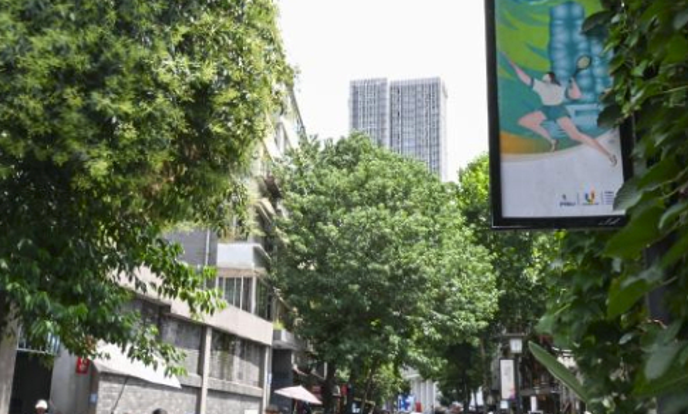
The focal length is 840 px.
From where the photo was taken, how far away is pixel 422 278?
1365 inches

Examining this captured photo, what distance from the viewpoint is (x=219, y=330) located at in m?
28.6

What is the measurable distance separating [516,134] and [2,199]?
23.0 feet

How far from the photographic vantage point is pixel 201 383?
2644cm

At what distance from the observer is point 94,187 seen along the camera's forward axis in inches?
386

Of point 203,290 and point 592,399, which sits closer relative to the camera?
point 592,399

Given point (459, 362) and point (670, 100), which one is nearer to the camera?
point (670, 100)

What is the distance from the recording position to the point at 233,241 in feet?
110

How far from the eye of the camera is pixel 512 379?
1869cm

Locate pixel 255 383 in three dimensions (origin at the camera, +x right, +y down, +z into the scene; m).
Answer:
(-3.69, 7.32, 34.58)

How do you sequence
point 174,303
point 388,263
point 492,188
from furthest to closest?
point 388,263, point 174,303, point 492,188

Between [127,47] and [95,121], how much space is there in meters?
0.91

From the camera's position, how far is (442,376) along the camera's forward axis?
65.6m

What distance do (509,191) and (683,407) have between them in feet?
7.29

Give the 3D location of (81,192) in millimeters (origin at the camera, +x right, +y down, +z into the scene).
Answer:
(-3186, -172, 10060)

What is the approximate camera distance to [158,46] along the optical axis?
9486 mm

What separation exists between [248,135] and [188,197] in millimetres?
1144

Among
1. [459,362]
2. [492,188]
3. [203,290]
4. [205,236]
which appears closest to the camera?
[492,188]

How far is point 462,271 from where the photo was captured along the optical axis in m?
37.7

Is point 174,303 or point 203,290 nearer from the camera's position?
point 203,290

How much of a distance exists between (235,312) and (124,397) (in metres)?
9.57

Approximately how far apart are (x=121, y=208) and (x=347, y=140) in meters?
28.7

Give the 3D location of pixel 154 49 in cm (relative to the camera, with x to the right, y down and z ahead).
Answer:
(-219, -182, 960)
